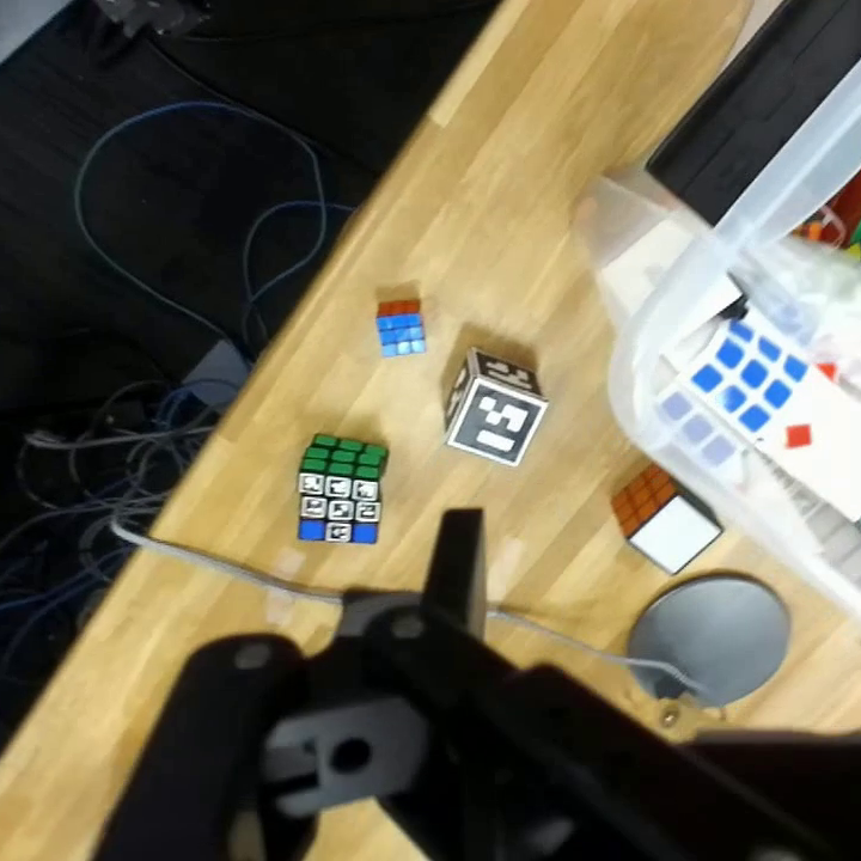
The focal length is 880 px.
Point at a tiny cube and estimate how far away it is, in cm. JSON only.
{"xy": [666, 518], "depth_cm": 65.8}
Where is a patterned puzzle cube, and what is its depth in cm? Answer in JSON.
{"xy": [401, 321], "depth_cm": 58.5}
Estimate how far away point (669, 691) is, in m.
0.806
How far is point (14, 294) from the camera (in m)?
1.258
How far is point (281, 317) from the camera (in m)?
1.307
